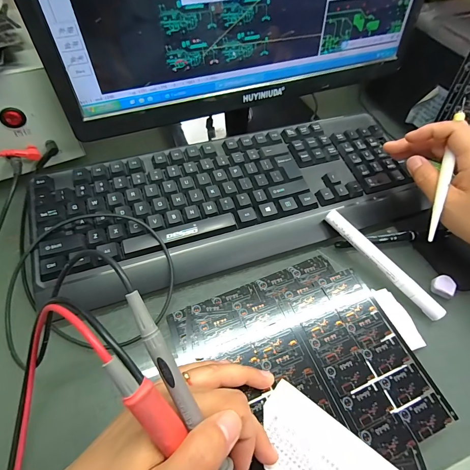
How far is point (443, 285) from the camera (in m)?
0.305
